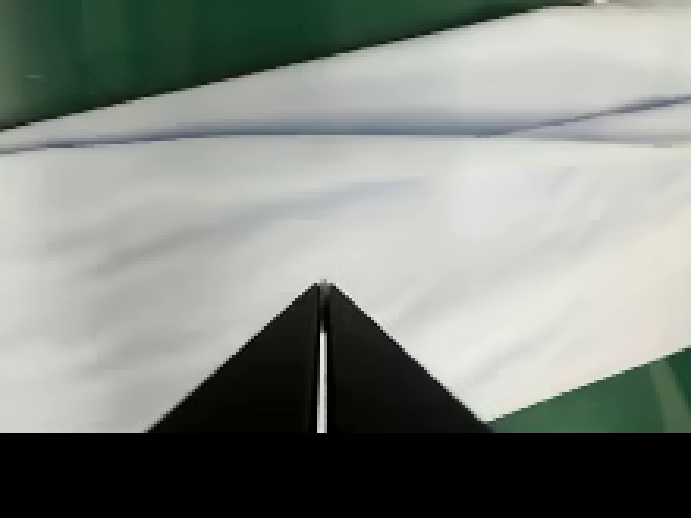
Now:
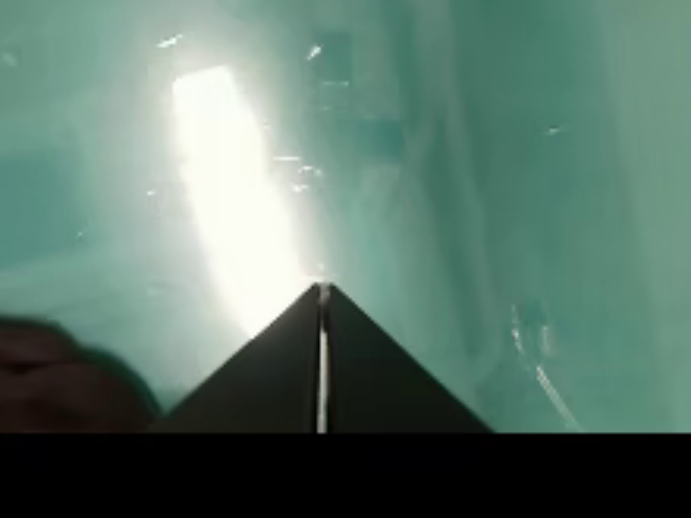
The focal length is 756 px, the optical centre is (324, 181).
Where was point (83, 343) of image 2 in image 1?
out of view
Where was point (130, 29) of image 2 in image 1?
out of view
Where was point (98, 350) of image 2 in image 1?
out of view
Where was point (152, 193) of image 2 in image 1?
out of view
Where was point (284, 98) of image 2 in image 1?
out of view
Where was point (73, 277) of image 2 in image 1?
out of view
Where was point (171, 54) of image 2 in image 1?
out of view
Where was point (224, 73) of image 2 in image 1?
out of view
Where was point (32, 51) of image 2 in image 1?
out of view
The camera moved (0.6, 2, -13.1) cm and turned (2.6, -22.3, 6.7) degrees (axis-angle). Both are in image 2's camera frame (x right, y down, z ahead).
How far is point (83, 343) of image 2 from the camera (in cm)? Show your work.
Match in image 1: out of view, so can't triangulate
Depth by eye ≈ 43.2 cm
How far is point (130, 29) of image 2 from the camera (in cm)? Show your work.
Match in image 1: out of view, so can't triangulate
Depth by eye ≈ 40.6 cm
